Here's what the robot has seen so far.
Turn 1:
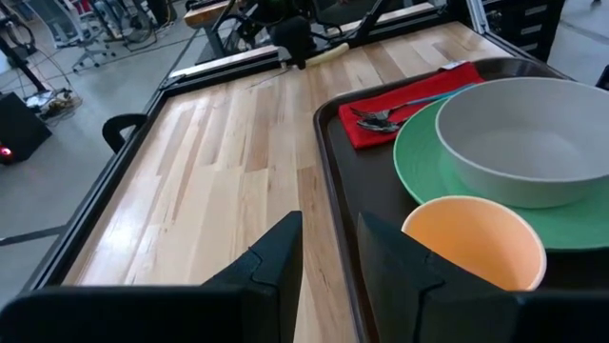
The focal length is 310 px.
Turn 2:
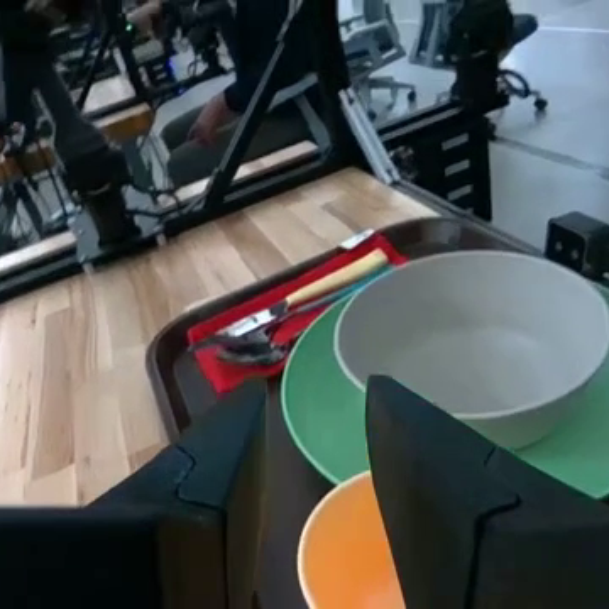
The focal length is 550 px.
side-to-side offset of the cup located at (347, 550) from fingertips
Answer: right: 2.5 centimetres
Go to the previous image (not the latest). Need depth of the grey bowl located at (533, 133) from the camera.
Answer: 36.2 centimetres
